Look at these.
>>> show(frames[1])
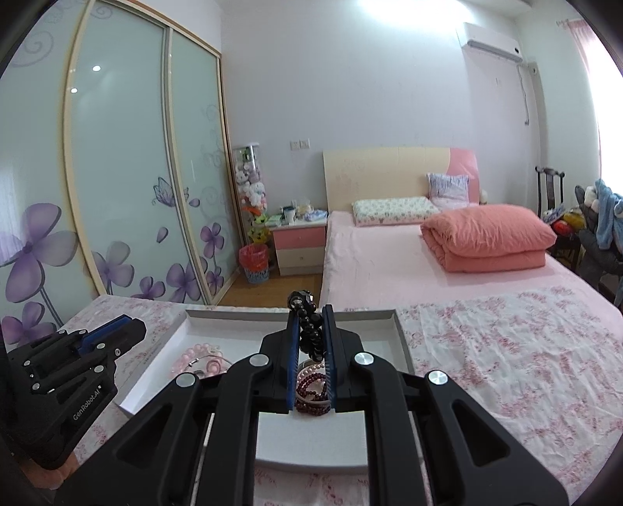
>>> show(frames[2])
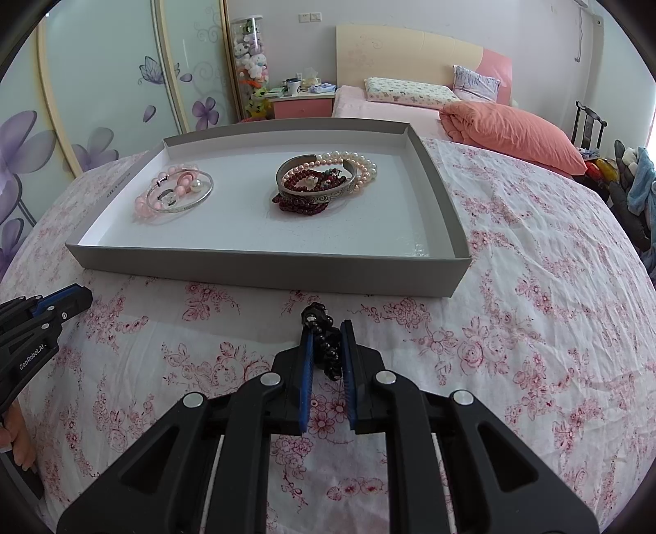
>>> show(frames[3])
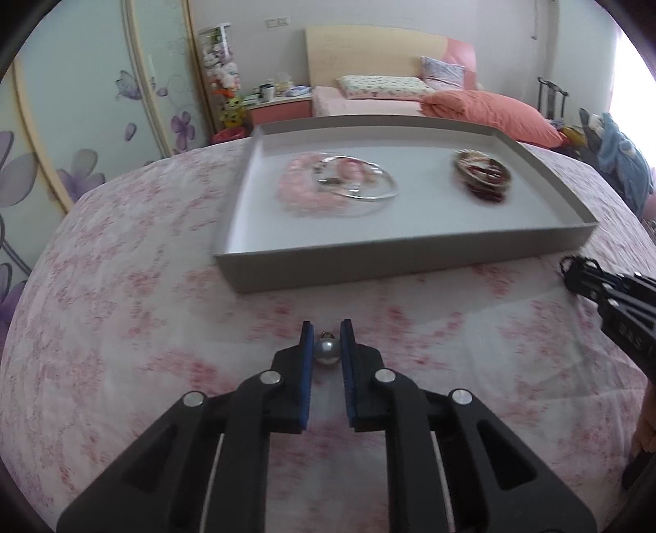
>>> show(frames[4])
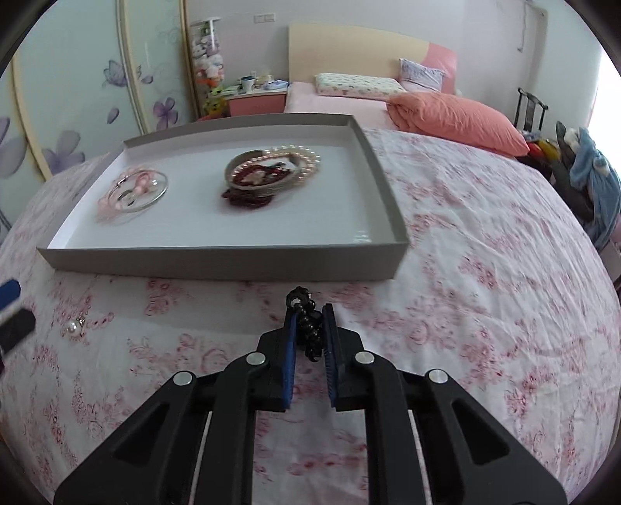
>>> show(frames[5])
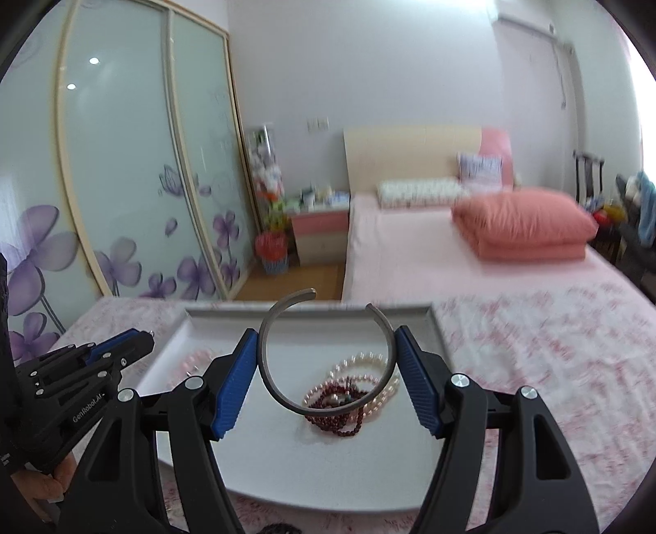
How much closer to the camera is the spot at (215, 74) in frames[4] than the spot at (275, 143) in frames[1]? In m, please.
0.60 meters
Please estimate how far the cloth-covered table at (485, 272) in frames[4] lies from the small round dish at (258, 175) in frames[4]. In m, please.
About 0.21 meters
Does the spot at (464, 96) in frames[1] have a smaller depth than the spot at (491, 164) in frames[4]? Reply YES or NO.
NO
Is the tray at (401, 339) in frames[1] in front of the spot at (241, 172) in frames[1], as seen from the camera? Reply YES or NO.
YES
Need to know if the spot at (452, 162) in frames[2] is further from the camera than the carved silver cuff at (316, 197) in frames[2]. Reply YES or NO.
YES
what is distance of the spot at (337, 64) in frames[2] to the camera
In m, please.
About 1.49 meters
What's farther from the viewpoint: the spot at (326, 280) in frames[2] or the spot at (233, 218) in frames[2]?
The spot at (233, 218) in frames[2]
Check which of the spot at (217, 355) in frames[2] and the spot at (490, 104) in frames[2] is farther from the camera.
The spot at (490, 104) in frames[2]
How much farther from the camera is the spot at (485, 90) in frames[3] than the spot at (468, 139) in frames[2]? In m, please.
0.82 meters
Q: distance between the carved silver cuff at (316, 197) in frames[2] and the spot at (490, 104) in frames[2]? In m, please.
About 1.26 meters
